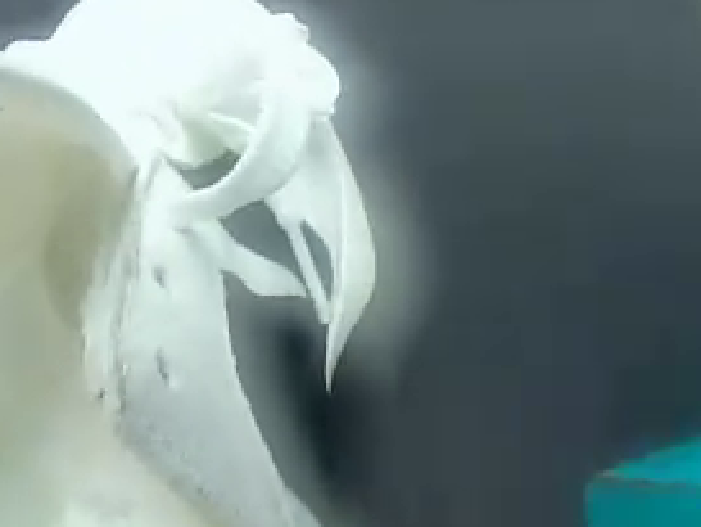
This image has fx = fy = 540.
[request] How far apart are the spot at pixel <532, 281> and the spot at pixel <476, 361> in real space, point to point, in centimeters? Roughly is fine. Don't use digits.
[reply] Five centimetres
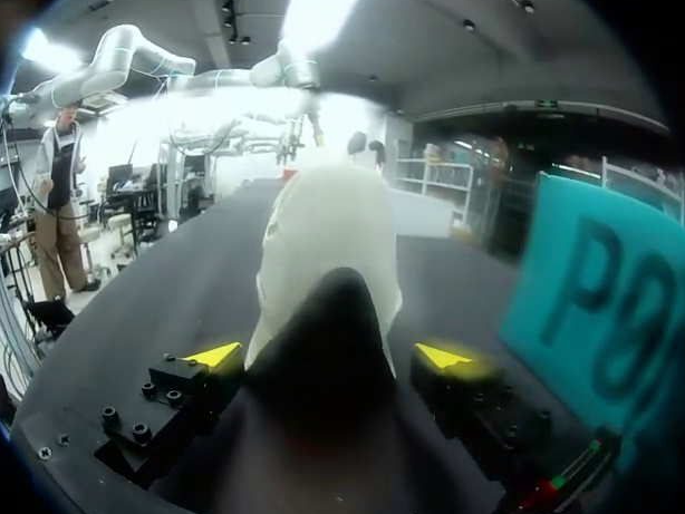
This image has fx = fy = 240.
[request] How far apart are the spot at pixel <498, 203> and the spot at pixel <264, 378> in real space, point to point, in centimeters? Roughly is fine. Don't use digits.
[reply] Three hundred ninety-six centimetres
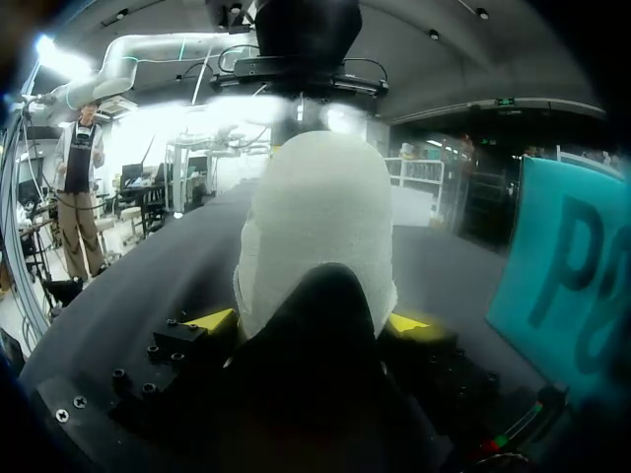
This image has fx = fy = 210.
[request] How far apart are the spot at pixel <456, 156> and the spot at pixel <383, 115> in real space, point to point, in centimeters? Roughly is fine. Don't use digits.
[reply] Two hundred sixty-two centimetres
